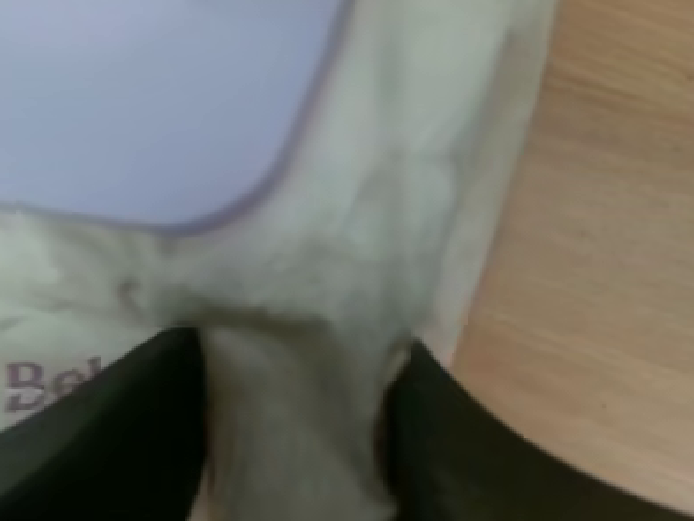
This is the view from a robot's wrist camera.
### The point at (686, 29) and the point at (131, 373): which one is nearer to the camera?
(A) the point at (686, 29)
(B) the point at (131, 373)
(B) the point at (131, 373)

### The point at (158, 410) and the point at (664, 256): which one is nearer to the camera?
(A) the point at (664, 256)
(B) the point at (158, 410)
(B) the point at (158, 410)

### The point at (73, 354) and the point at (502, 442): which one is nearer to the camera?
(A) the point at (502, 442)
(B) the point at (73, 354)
(A) the point at (502, 442)

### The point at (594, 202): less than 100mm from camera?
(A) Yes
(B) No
(B) No

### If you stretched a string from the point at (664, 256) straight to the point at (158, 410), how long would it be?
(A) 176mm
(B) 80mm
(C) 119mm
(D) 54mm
(C) 119mm

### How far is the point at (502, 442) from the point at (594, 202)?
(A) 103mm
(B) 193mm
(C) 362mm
(A) 103mm

